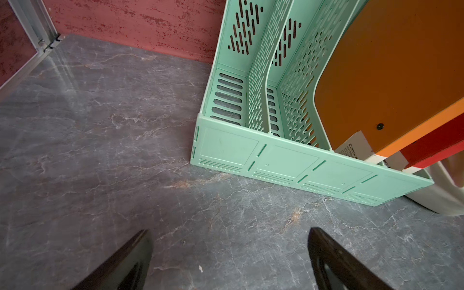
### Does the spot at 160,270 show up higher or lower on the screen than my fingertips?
lower

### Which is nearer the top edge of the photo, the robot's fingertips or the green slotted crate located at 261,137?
the green slotted crate located at 261,137

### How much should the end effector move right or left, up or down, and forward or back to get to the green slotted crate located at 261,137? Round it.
right: 3 cm; up: 1 cm; forward: 10 cm

